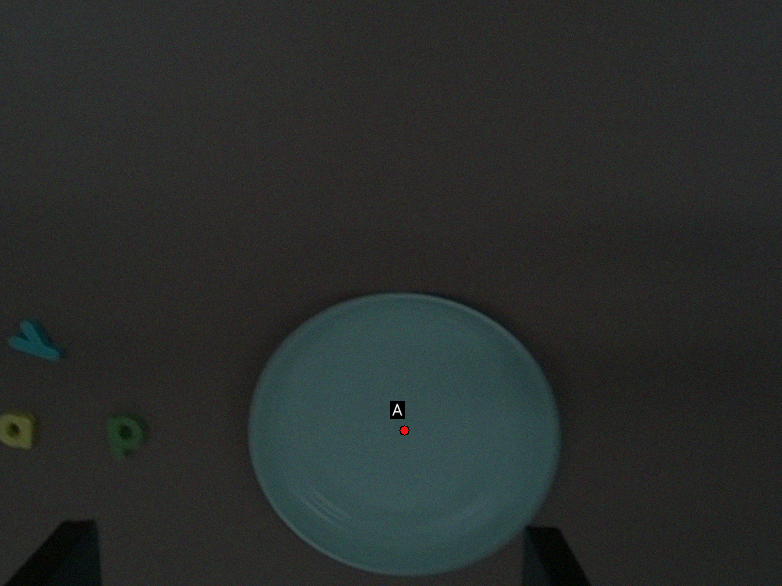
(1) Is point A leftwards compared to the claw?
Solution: no
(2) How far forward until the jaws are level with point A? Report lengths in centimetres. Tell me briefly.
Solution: 31.4 centimetres or so.
